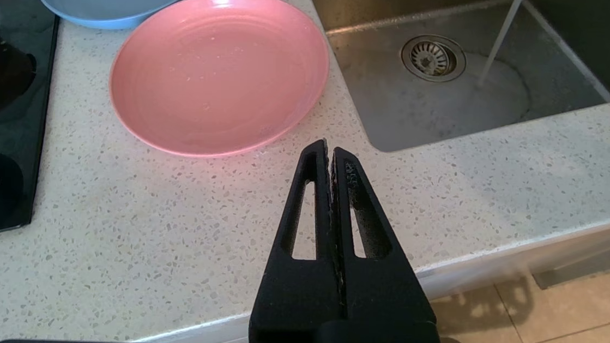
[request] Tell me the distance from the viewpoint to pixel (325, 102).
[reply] ~34.1 centimetres
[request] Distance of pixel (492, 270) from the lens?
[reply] ~32.1 centimetres
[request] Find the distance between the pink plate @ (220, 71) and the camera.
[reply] ~36.5 centimetres
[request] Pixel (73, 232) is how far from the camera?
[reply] ~28.0 centimetres
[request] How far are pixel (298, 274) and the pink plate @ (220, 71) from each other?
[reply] ~32.1 centimetres
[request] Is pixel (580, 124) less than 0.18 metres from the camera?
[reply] Nope
